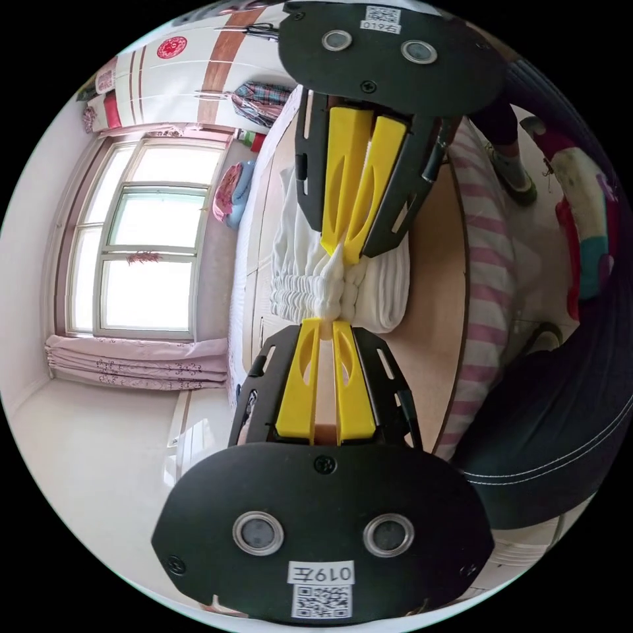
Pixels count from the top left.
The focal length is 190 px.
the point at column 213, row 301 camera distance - 99.3 inches
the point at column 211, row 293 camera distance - 98.5 inches
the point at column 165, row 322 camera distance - 93.5 inches
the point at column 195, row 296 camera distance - 94.2 inches
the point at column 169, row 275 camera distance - 92.9 inches
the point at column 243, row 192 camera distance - 73.2 inches
